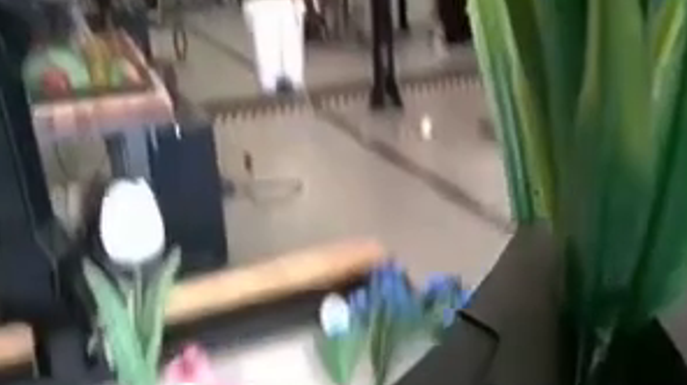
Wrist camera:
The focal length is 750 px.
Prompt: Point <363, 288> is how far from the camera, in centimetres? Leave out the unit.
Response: 98.2

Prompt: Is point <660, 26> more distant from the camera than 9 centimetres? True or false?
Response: false

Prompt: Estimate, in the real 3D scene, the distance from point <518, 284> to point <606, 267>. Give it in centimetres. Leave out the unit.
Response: 0.9

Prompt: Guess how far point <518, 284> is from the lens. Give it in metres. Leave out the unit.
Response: 0.079

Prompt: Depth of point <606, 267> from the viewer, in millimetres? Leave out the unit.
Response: 76

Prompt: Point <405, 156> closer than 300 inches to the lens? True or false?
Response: true

